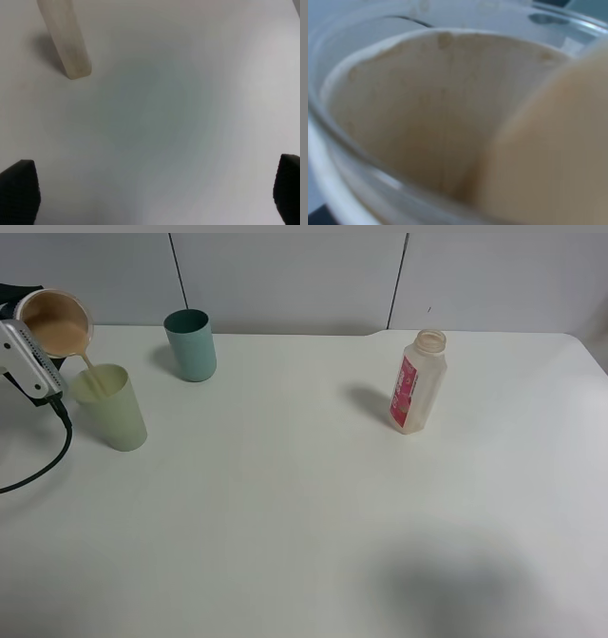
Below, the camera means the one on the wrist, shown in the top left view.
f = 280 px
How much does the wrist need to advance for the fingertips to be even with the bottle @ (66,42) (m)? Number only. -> 0.326
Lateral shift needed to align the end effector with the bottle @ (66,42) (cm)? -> left 11.5
